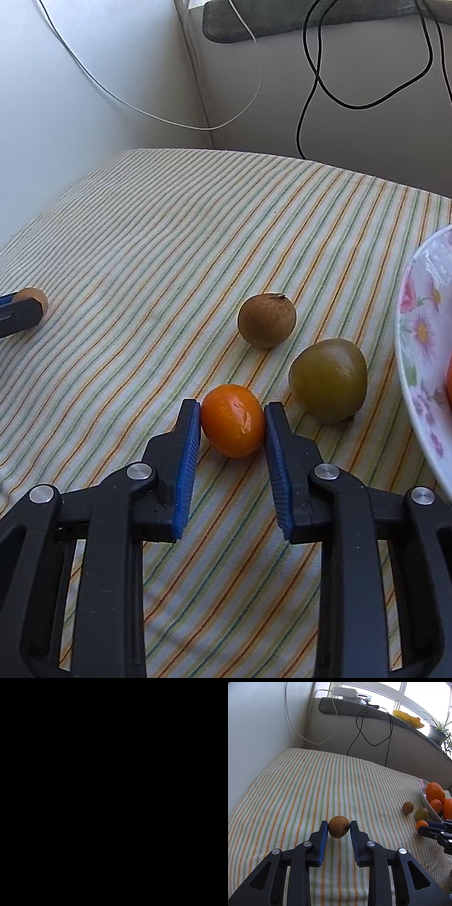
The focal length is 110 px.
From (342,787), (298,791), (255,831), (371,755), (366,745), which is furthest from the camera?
(371,755)

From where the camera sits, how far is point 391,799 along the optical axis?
0.211 meters

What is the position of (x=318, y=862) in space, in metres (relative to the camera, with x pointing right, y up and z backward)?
(-0.015, -0.048, -0.063)

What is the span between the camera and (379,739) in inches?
16.64

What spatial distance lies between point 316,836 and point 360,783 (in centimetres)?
16.2

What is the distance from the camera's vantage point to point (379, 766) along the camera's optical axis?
0.302 m

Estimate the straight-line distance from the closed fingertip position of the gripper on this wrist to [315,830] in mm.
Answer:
34

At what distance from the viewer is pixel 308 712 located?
0.350m

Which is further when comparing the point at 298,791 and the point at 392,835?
the point at 298,791

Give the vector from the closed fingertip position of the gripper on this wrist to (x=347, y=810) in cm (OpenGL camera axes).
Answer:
(1.3, 1.1, -3.8)

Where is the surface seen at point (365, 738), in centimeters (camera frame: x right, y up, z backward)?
(11.6, 25.4, -42.9)

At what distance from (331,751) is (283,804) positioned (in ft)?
1.321

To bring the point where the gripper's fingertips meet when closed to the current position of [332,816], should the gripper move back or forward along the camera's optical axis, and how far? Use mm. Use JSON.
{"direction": "forward", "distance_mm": 23}

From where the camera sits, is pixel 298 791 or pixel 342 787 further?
pixel 342 787

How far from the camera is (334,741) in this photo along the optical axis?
1.468 feet

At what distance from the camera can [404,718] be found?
36.2 centimetres

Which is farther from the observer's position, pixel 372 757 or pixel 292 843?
pixel 372 757

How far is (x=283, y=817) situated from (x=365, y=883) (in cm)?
13.9

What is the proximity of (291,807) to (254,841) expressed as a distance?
80 millimetres

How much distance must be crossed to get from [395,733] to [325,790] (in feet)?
1.491

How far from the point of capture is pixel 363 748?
18.28 inches

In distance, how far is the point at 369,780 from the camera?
238mm

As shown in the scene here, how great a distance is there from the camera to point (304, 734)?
406mm

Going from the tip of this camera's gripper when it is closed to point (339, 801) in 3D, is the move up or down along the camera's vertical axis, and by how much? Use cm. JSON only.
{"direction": "up", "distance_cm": 2.5}

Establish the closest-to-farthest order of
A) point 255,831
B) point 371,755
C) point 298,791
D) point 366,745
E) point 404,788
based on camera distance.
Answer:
point 255,831, point 298,791, point 404,788, point 366,745, point 371,755

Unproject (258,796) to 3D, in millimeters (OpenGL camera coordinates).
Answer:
(-143, -4, -147)

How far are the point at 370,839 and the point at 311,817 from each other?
9.2 centimetres
